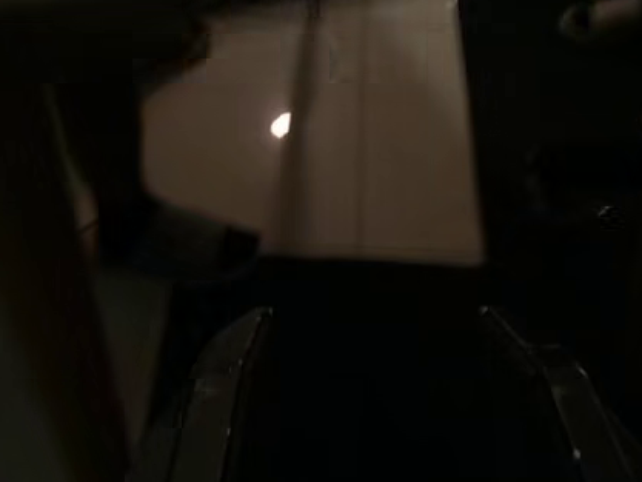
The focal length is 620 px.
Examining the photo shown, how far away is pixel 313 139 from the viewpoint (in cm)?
107.7

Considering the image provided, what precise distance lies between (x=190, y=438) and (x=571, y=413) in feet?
0.154

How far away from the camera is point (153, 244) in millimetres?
925

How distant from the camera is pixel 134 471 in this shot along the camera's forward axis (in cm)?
7.0

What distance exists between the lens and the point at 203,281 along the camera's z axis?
3.014ft

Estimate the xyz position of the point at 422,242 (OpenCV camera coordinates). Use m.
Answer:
(0.158, 0.003, 0.955)

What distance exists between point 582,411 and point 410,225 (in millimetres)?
908

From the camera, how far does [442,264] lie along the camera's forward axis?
3.056 feet

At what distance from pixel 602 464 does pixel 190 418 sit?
0.049m

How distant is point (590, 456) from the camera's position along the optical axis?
7.0 centimetres

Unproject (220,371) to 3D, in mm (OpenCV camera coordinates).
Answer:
(-14, 18, 85)

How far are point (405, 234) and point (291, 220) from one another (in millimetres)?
179

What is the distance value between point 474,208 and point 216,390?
3.132 feet

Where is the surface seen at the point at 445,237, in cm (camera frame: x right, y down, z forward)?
(19.5, -0.4, 96.2)

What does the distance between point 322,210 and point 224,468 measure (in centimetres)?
92.0

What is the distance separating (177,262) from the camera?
3.027ft

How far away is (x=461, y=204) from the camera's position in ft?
3.290

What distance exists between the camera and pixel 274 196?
39.40 inches
